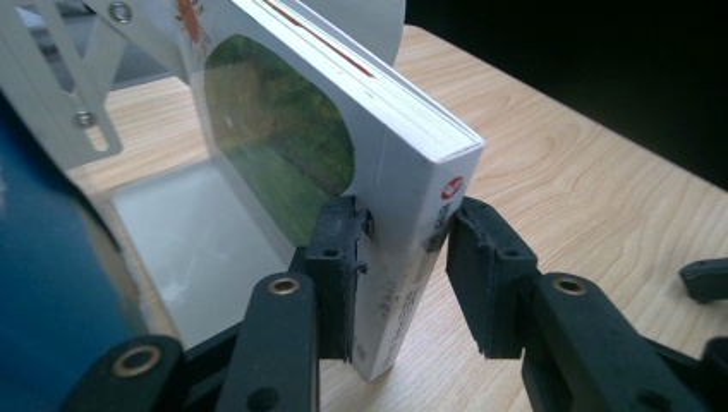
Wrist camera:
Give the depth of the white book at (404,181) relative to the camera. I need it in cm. 7.9 centimeters
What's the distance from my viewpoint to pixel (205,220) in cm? 21.5 centimeters
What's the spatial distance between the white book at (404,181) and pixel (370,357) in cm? 9.6 centimeters
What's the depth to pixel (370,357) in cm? 14.8 centimeters
